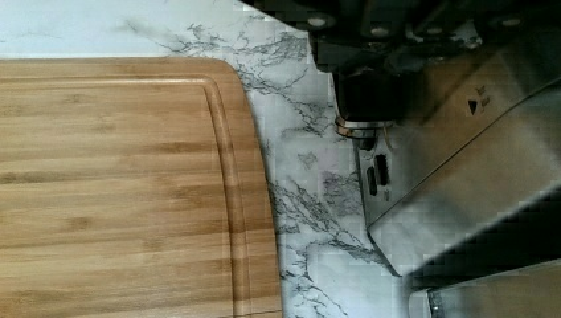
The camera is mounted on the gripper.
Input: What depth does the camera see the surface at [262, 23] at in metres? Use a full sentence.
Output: The surface at [262, 23] appears at a camera distance of 0.325 metres.
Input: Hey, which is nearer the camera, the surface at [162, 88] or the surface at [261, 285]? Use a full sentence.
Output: Weighing the surface at [162, 88] against the surface at [261, 285] for camera distance, the nearer is the surface at [261, 285].
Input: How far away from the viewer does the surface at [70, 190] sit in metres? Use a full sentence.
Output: The depth at the surface at [70, 190] is 0.232 metres.
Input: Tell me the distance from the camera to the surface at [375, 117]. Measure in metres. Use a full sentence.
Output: The camera is separated from the surface at [375, 117] by 0.194 metres.
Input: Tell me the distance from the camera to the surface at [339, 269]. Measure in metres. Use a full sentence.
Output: The surface at [339, 269] is at a depth of 0.248 metres.
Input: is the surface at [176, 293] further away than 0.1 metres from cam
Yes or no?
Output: yes
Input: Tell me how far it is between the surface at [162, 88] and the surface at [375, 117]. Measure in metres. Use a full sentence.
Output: As the crow flies, the surface at [162, 88] to the surface at [375, 117] is 0.146 metres.
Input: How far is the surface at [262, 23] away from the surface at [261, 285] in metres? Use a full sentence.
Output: As the crow flies, the surface at [262, 23] to the surface at [261, 285] is 0.203 metres.
